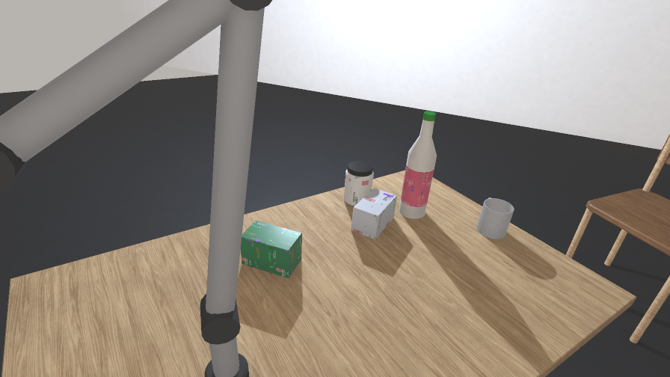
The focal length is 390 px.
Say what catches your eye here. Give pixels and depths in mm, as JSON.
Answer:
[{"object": "box", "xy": [373, 213], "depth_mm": 983}, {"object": "bottle", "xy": [419, 171], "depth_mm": 1033}, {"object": "jar", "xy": [357, 182], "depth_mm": 1099}, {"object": "mug", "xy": [493, 220], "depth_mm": 1019}]

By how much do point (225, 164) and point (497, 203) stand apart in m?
0.858

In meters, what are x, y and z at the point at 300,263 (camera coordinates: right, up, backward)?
(-0.082, -0.177, -0.914)

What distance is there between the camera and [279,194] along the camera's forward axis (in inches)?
99.50

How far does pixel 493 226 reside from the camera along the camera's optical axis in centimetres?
102.7

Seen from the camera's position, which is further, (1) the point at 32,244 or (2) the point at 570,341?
(1) the point at 32,244

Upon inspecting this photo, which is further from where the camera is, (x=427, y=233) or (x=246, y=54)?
(x=427, y=233)

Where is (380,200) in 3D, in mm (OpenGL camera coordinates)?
(123, -33, -1039)

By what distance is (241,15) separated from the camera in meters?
0.368

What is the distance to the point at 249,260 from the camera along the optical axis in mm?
887

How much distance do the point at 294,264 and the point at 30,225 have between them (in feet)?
6.465

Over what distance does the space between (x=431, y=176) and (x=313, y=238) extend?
358 millimetres

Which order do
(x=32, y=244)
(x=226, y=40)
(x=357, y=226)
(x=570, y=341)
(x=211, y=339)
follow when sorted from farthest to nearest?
(x=32, y=244)
(x=357, y=226)
(x=570, y=341)
(x=211, y=339)
(x=226, y=40)

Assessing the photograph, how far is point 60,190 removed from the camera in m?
2.419

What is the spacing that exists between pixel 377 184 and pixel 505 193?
1.780 metres

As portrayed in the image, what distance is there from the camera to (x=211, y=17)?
0.357 meters

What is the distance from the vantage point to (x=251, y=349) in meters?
0.704

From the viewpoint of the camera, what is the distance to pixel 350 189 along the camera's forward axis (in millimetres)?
1121
